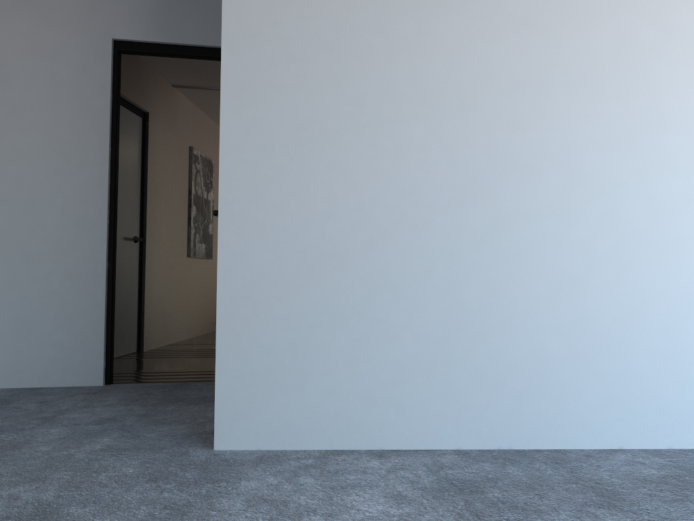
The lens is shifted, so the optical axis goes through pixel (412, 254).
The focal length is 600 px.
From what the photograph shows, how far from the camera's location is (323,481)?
1.90 meters

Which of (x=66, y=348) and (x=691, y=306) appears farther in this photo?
(x=66, y=348)

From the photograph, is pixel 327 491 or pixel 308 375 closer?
pixel 327 491

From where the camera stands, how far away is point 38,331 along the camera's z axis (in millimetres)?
3485

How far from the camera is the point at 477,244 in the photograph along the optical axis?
2.30 m

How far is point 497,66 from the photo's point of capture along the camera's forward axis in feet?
7.63

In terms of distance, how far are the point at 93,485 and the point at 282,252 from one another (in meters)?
0.97

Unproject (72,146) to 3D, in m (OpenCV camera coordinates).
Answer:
(-2.03, -0.65, 3.56)

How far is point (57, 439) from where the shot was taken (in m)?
2.36

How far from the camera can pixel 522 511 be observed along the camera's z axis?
5.45ft

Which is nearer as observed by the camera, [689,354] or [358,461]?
[358,461]

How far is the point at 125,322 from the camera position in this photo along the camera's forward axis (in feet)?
16.1

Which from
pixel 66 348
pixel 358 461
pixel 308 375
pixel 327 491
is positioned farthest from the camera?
pixel 66 348

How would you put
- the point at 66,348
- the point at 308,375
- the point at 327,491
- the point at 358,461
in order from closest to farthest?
the point at 327,491, the point at 358,461, the point at 308,375, the point at 66,348

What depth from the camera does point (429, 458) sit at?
84.6 inches

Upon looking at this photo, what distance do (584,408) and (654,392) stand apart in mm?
278

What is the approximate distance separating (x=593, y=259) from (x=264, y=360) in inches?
51.8

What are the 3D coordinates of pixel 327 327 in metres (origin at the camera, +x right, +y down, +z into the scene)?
(-0.33, 0.28, 2.26)

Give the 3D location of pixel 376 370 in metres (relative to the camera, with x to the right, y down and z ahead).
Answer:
(-0.14, 0.44, 2.26)

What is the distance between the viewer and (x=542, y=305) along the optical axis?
2293 mm

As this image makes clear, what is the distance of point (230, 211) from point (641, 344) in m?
1.66

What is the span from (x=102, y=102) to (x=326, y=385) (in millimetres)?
2485

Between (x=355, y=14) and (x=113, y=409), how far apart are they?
2175 millimetres
